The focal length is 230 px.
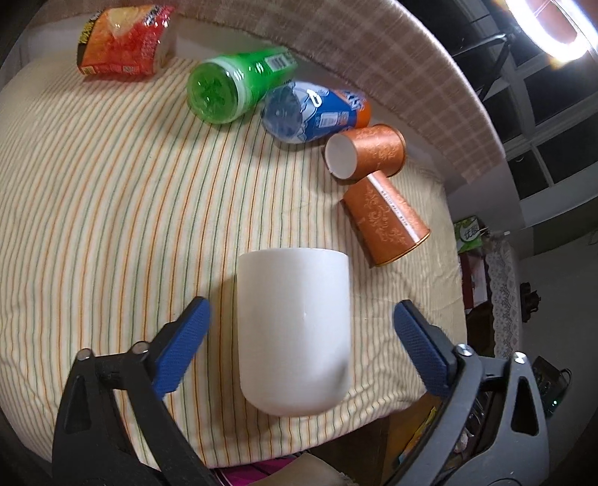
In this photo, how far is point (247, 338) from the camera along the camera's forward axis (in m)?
0.109

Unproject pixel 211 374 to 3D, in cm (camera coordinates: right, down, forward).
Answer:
(-6.3, 9.8, 13.4)

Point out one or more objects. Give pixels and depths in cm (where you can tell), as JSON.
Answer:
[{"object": "plain white cup", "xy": [294, 333], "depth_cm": 10.1}, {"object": "red snack bag", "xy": [125, 39]}]

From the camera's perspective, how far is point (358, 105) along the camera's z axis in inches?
9.33

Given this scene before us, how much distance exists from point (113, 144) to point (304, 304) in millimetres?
199

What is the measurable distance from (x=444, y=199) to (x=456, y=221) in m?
0.393

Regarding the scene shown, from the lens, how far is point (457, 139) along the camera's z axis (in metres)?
0.330

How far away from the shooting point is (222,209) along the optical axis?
17.9 cm

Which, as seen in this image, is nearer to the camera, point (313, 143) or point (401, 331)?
point (401, 331)

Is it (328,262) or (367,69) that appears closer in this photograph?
(328,262)

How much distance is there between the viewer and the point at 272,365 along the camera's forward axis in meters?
0.098

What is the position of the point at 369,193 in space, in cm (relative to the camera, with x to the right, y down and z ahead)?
(6.9, -4.3, 21.8)

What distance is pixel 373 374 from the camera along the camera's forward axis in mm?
207

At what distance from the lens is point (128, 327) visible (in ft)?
0.374

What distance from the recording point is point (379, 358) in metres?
0.218

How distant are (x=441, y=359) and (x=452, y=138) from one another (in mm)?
420
